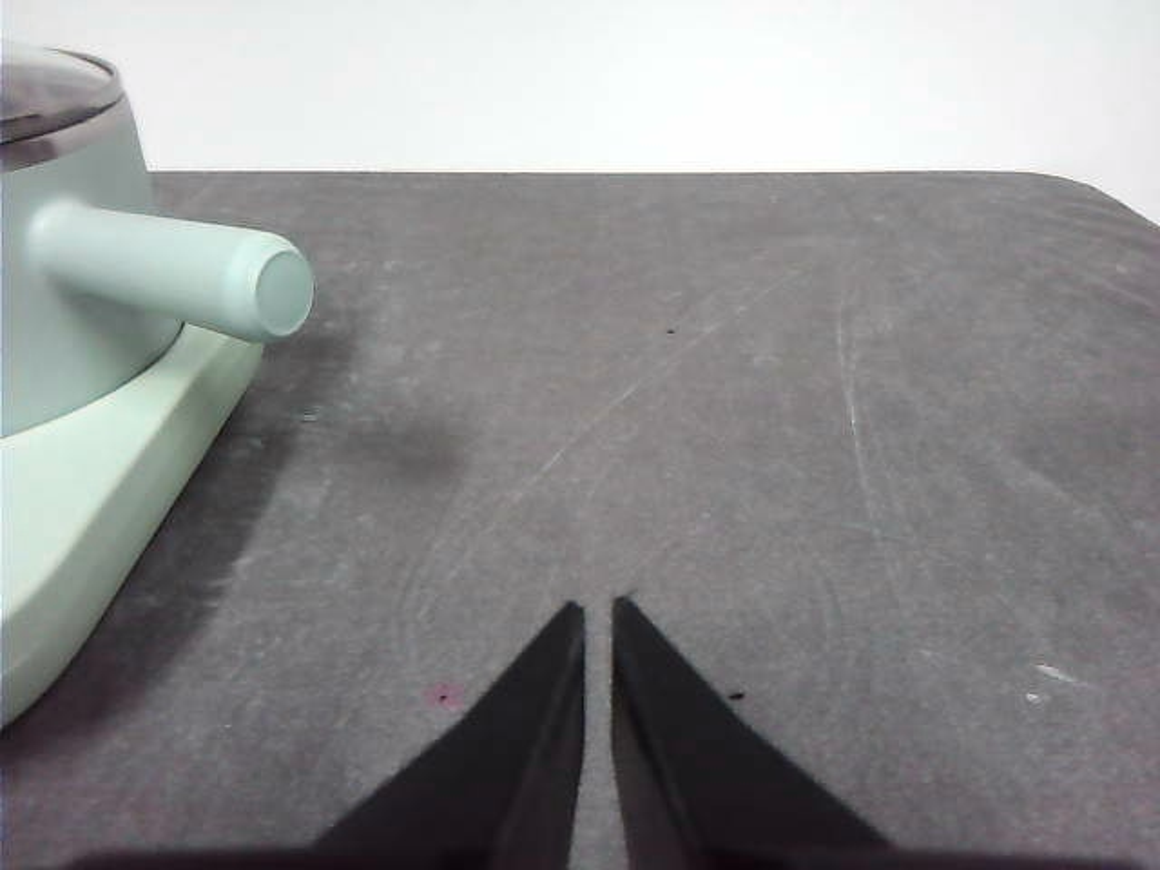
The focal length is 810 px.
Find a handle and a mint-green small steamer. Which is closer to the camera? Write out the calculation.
Handle: at (236, 281), depth ≈ 22.4 cm
Mint-green small steamer: at (118, 325), depth ≈ 28.0 cm
Comparison: 22.4 < 28.0
Closer to the camera: handle
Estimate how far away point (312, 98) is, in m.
0.650
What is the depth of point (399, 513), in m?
0.320
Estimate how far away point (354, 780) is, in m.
0.227
